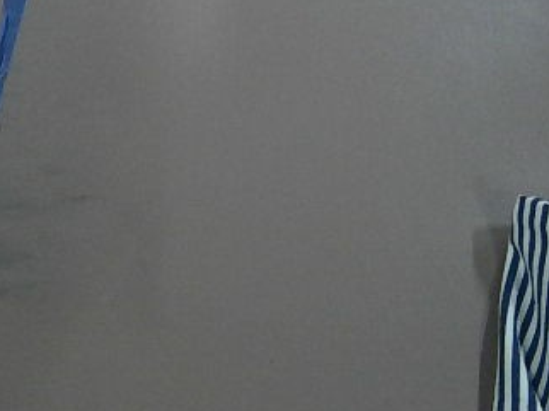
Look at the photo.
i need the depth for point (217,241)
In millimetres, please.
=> 328
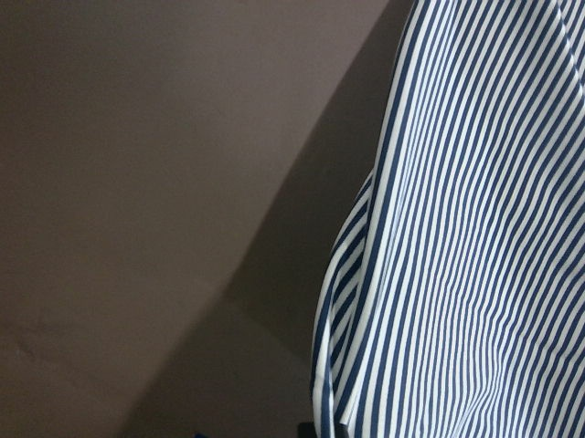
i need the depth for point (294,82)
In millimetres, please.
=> 246
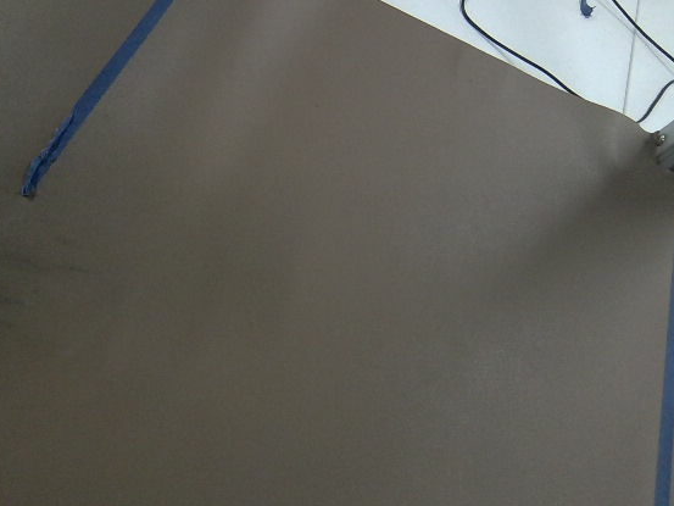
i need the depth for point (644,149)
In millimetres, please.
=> 439
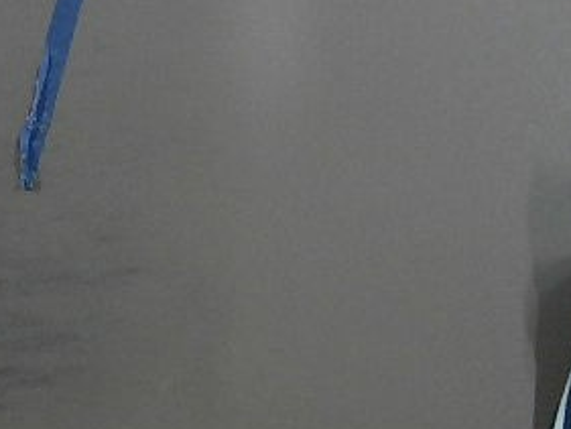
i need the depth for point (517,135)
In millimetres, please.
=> 368
